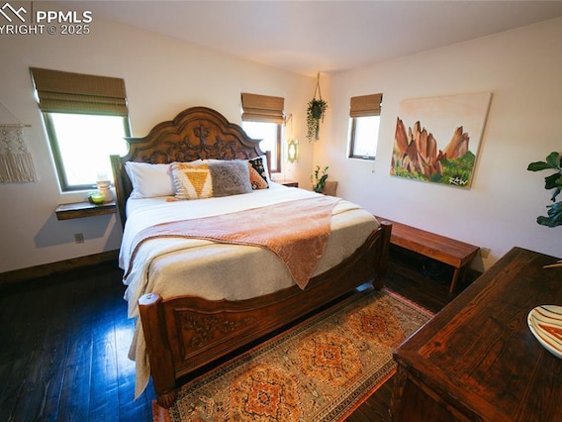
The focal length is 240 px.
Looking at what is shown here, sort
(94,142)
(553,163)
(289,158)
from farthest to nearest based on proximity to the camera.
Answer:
(289,158)
(94,142)
(553,163)

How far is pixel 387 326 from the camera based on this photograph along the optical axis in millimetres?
1884

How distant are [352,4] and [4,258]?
12.6 ft

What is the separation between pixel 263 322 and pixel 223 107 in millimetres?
2761

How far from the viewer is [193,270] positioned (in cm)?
129

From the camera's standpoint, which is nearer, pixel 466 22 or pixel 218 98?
pixel 466 22

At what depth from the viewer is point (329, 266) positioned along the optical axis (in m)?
1.88

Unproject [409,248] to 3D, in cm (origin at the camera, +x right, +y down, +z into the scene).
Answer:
(143, 41, 266)

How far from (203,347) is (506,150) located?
3.05 m

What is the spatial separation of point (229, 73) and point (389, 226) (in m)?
2.75

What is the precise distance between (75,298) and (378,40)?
3.86 meters

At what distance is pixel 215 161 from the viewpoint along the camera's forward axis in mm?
2765

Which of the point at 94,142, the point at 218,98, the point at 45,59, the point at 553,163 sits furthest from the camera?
the point at 218,98

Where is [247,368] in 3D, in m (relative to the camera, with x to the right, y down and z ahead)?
(-0.21, 0.99, 1.53)

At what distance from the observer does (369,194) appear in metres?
3.59

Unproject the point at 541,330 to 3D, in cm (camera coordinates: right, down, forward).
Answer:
(101, 46, 91)

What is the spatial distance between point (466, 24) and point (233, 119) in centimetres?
265

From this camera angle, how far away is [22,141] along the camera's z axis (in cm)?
223

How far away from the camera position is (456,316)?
1.02 m

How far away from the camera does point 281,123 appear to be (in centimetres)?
385

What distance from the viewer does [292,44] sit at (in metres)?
2.71

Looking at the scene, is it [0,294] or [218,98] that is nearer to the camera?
[0,294]
